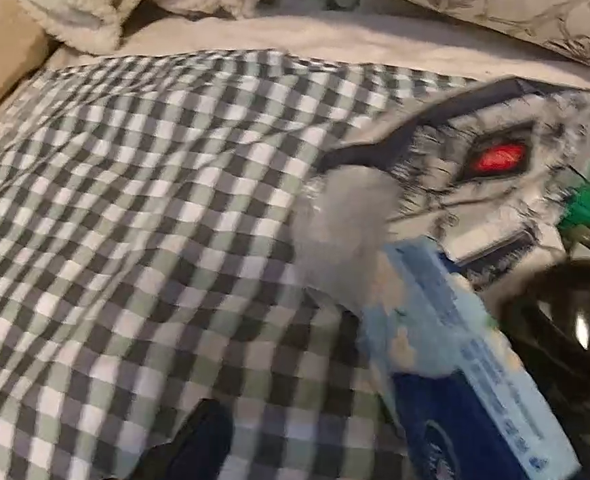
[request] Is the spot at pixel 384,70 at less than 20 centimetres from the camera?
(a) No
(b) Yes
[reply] a
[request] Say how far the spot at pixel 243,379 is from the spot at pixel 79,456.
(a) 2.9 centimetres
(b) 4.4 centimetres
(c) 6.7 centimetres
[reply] c
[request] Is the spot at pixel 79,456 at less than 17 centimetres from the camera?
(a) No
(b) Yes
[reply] b
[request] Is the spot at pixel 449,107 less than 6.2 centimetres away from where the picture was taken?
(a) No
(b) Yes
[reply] a
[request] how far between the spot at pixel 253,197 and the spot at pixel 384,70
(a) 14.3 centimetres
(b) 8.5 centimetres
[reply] a
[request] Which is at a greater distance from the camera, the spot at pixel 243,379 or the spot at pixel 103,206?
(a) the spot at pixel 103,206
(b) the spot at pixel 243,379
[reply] a
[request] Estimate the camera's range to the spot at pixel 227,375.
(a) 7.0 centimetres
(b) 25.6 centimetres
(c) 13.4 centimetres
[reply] c
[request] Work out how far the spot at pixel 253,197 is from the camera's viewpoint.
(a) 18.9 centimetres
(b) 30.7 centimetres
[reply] a
